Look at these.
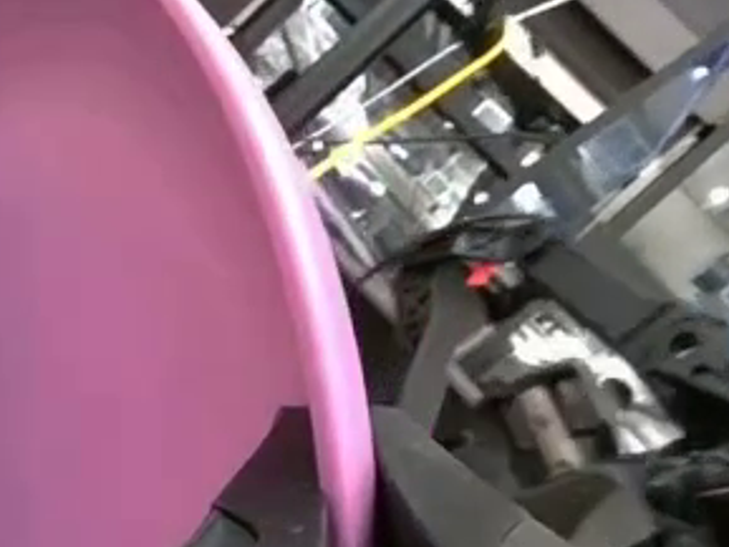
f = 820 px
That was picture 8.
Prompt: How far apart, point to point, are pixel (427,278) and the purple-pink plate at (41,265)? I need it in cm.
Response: Looks like 52.4cm.

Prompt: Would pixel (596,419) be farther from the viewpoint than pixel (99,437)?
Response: Yes

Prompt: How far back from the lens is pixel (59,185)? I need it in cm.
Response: Looks like 14.4cm.

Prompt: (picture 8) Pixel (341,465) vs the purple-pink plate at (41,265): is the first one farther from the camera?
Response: No

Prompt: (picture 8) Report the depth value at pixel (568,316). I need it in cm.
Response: That's 55.7cm.

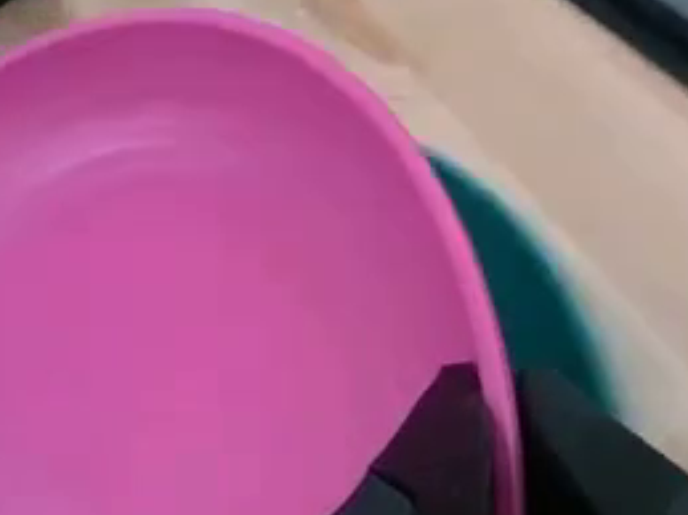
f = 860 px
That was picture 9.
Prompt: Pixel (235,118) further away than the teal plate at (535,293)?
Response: No

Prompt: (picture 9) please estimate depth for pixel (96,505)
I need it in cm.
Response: Somewhere near 15.7cm.

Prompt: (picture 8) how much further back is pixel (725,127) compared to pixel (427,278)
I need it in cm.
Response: Looks like 277.2cm.

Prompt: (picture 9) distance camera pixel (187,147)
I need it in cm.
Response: Roughly 16.4cm from the viewpoint.

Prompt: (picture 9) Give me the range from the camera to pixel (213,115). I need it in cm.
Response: Roughly 15.9cm.

